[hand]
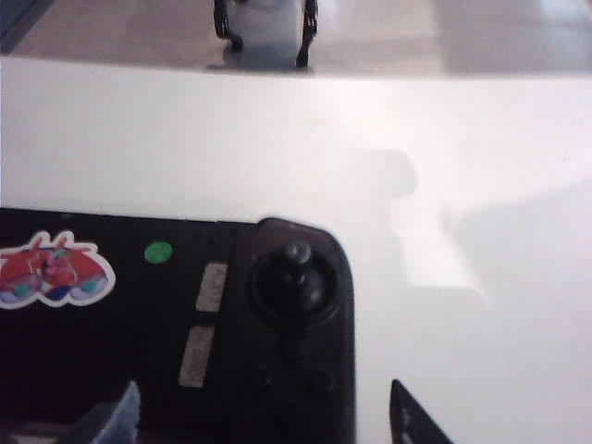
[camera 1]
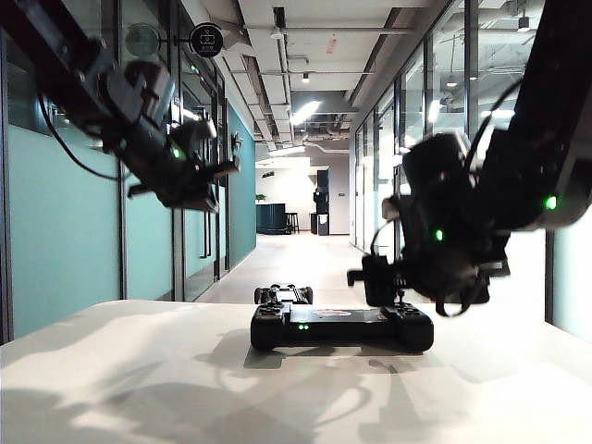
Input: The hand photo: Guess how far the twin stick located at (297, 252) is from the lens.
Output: 5.7 inches
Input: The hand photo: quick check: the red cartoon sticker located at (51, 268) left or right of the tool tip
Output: Left
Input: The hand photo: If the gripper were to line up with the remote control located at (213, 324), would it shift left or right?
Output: Left
